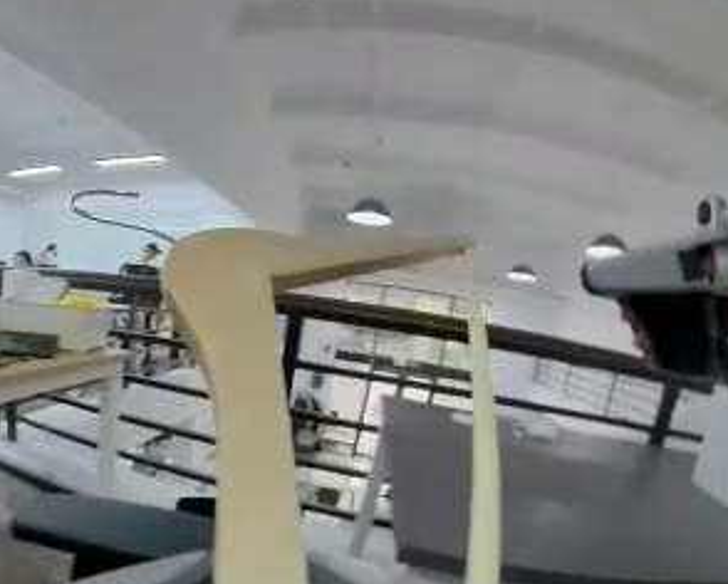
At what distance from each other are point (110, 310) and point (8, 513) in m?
0.998

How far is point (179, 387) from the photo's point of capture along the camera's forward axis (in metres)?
1.247

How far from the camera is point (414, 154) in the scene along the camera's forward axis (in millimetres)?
5784

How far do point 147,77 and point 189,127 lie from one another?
0.809 meters

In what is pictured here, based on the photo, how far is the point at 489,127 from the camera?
4883mm

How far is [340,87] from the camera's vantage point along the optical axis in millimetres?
4498

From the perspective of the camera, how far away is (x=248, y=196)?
5149mm

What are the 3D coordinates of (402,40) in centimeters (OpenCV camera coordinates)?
(50.0, -253.6, 368.2)

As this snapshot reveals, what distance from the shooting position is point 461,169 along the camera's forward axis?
5956 millimetres

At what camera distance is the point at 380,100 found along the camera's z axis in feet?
15.333

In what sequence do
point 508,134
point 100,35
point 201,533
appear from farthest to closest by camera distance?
point 508,134, point 100,35, point 201,533

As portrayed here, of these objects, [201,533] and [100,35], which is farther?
[100,35]

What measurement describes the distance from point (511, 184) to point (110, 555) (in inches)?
262.90

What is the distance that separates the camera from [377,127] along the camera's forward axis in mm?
5249

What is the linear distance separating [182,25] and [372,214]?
292.1 centimetres

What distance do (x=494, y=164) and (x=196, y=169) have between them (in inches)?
164.37

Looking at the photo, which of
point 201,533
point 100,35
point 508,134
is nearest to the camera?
point 201,533

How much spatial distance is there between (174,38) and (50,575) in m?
3.664

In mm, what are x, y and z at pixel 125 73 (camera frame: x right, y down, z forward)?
(-1541, -1651, 2175)

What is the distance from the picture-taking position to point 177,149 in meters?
3.135

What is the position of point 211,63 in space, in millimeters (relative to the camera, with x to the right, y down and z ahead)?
(-1330, -2321, 3299)
